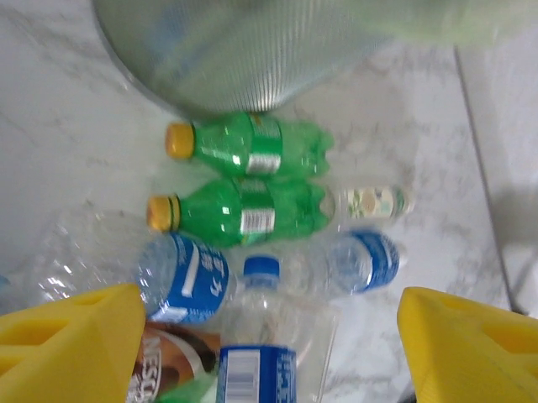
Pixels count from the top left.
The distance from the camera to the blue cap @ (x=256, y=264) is 27 cm.
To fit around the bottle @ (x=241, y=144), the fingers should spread 5 cm.
